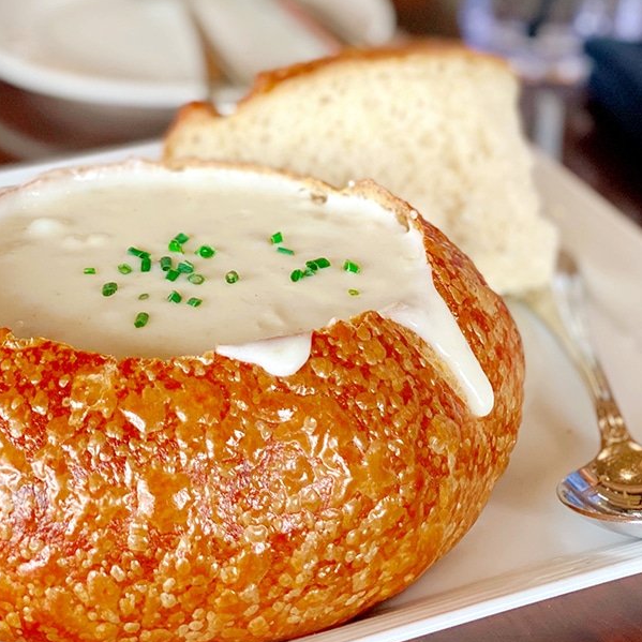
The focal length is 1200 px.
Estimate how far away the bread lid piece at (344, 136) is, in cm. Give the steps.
Opposite edges: (180, 110), (556, 264)
Real size ≈ 12.0 cm
Size in the image = sqrt((556 - 180)^2 + (264 - 110)^2) = 406 px
Depth = focal length * real size / size in the image = 1200 * 12.0 / 406 = 35.5 cm
